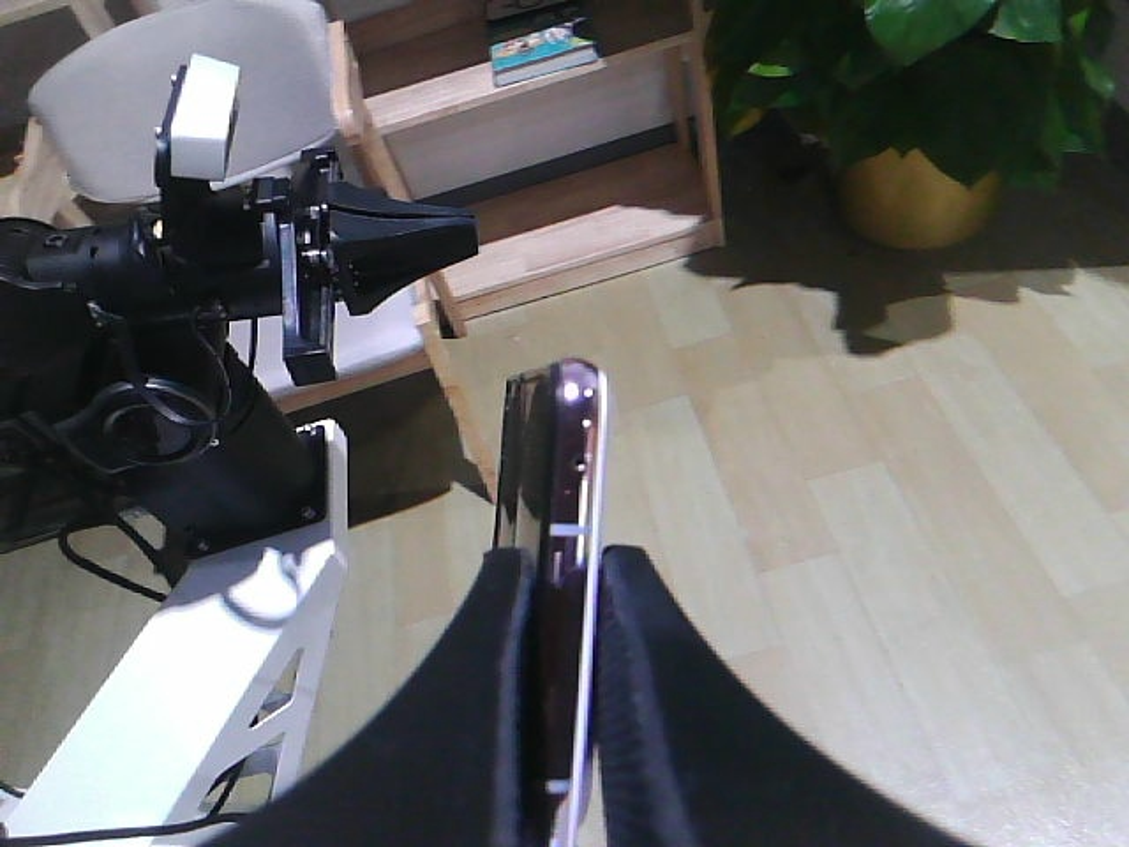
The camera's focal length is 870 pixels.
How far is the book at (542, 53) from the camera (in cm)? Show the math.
True size ≈ 17.1 cm
Edge pixels: (493, 68), (591, 39)
Apparent size = √((591 - 493)² + (68 - 39)²) = 102 px
Distance = focal length × true size / apparent size = 870 × 17.1 / 102 = 145.9 cm
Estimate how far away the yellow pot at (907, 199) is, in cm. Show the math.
True size ≈ 28.0 cm
Edge pixels: (838, 177), (984, 224)
Apparent size = √((984 - 838)² + (224 - 177)²) = 153 px
Distance = focal length × true size / apparent size = 870 × 28.0 / 153 = 159.2 cm
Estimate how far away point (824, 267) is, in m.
1.713
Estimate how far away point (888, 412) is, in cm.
146.0
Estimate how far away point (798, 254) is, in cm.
175.1
